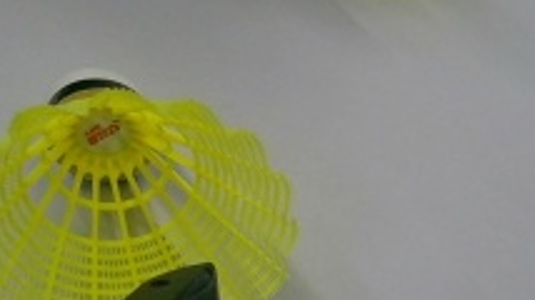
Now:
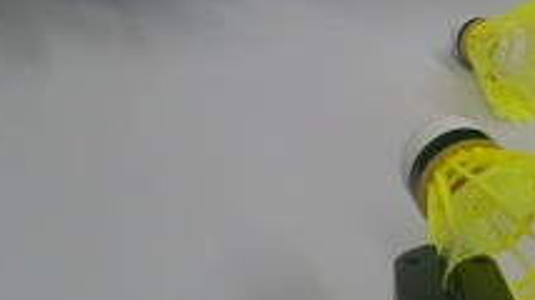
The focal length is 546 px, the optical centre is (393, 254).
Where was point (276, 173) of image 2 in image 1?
[76, 27]
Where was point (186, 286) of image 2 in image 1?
out of view
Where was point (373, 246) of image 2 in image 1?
hidden
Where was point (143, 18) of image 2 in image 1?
out of view
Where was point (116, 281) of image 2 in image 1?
out of view
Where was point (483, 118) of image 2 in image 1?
out of view
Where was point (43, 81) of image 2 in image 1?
out of view
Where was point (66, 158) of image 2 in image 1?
out of view
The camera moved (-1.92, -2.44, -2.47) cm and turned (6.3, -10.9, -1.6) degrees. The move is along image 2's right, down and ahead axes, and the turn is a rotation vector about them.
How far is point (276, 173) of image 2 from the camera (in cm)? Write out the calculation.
In image 1: (76, 27)
Lens distortion: small
With the camera's turn undone = (76, 27) rotated by (-6.3, 10.9, 1.6) degrees = (216, 104)
Shift in y = 104 - 173 = -69 px
Pixels from centre = 104 - 254 = -150 px
Depth = (focal length · move down - pixels from centre · move ahead) / shift = (546 · (-2.44) - (-150) · (-2.47)) / (-69) = (-1332.24 - 370.5) / (-69) = -1702.74 / (-69) = 24.7 cm
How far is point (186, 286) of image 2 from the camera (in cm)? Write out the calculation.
In image 1: out of view, so can't triangulate
Depth by eye ≈ 19.2 cm
